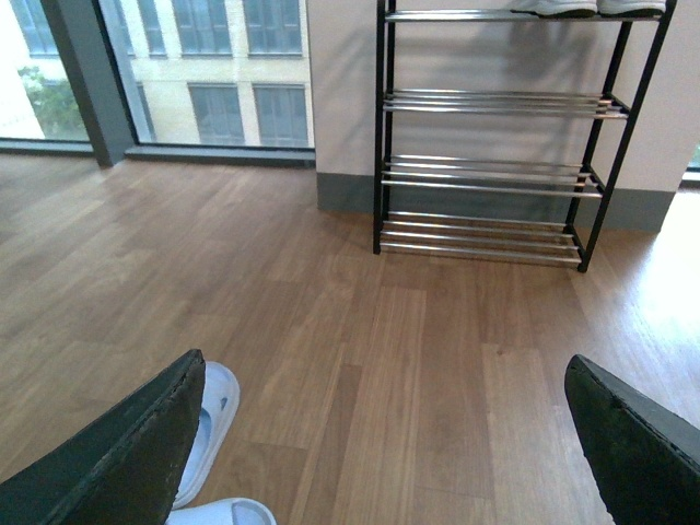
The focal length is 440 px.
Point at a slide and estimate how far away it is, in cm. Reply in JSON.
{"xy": [210, 420], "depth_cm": 66.1}
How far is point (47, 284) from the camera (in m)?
1.004
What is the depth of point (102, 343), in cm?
83.6
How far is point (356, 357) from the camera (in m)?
0.806
